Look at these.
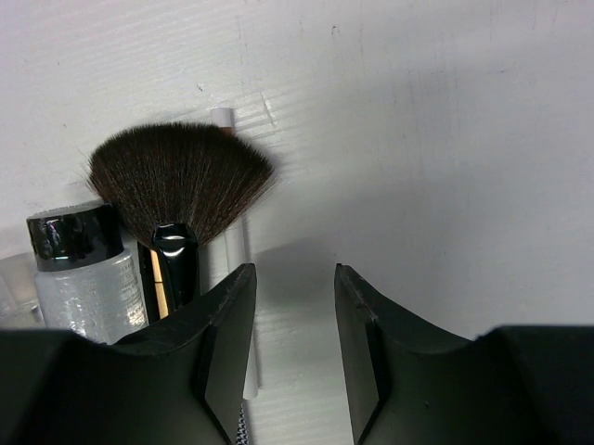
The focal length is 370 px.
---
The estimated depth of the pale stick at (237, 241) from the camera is 0.155 m.
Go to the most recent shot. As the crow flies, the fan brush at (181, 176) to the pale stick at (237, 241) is 0.035 m.
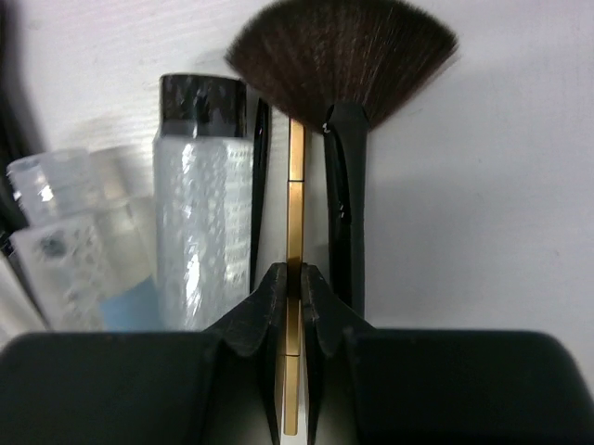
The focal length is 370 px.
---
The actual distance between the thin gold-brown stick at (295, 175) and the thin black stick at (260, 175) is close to 0.014 m.
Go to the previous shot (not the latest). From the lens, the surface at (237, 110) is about 0.145 m away.
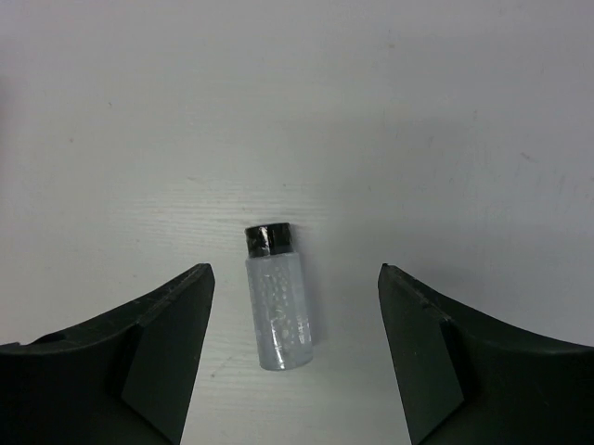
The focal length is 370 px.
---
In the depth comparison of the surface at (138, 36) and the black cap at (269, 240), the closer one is the black cap at (269, 240).
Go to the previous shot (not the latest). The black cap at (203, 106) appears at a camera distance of 0.114 m.
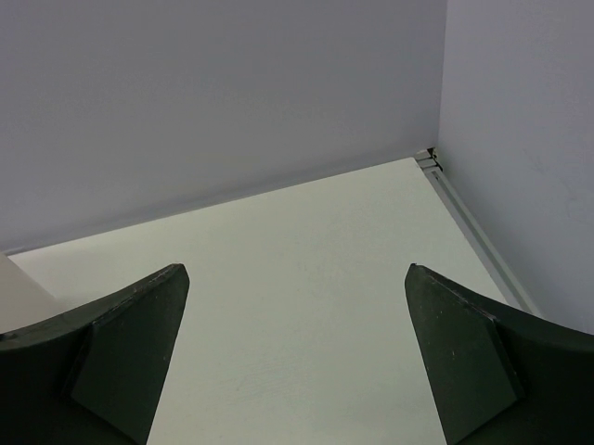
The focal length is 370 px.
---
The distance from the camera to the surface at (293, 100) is 0.673 m.
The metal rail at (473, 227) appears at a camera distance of 0.618 m.
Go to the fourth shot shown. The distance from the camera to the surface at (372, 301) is 0.538 m.
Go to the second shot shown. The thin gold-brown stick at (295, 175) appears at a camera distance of 0.137 m.
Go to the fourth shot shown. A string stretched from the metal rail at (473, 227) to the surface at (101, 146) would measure 0.697 m.
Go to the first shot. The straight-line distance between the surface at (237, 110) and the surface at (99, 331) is 0.100 m.
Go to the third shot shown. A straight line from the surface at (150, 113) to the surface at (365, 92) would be 0.160 m long.
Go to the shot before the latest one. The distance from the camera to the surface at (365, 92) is 0.263 m.
